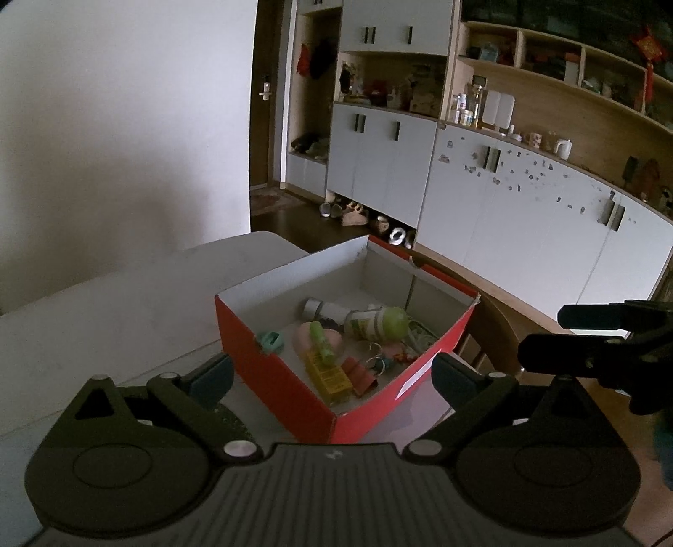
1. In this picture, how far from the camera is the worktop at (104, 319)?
16.8 inches
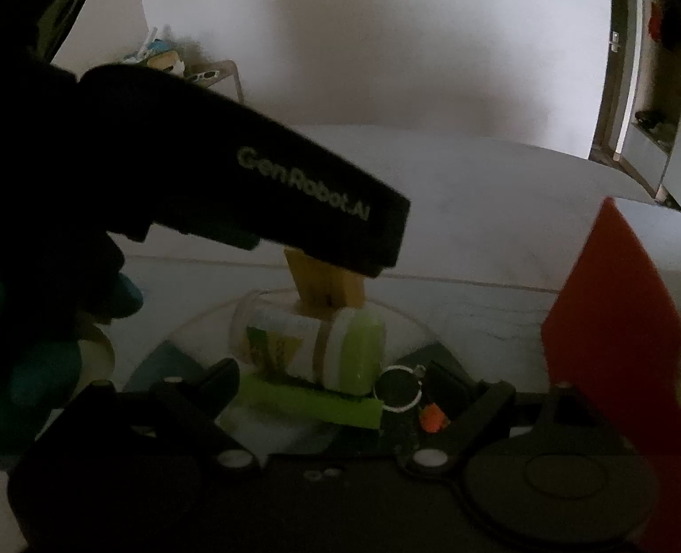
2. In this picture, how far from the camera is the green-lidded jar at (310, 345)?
6.4 inches
